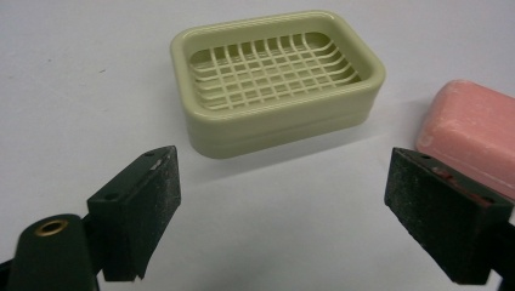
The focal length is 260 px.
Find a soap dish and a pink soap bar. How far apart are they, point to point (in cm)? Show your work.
Soap dish: at (276, 83), depth: about 16.9 cm
Pink soap bar: at (476, 137), depth: about 13.7 cm
Difference in the image plane: about 10.9 cm
Depth difference = 16.9 - 13.7 = 3.2 cm
Distance = sqrt(difference in the image plane^2 + depth difference^2) = sqrt(10.9^2 + 3.2^2) = 11.4 cm
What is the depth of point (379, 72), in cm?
15.5
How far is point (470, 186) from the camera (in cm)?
6.5
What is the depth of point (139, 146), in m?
0.160
